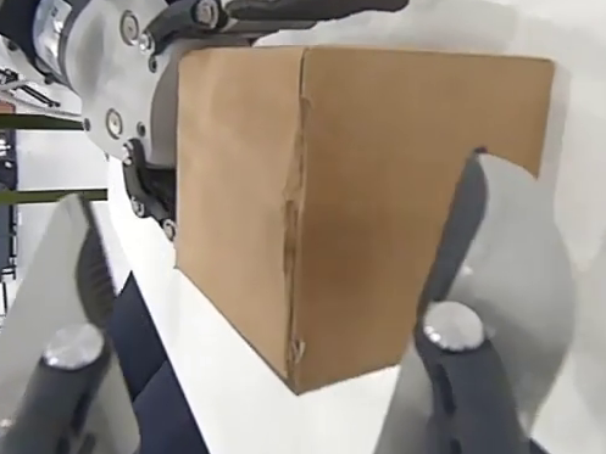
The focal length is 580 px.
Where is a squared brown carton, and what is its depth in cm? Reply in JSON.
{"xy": [323, 164], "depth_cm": 13.4}
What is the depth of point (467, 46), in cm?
19.0
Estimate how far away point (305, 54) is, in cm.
12.8
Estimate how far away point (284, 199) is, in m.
0.139
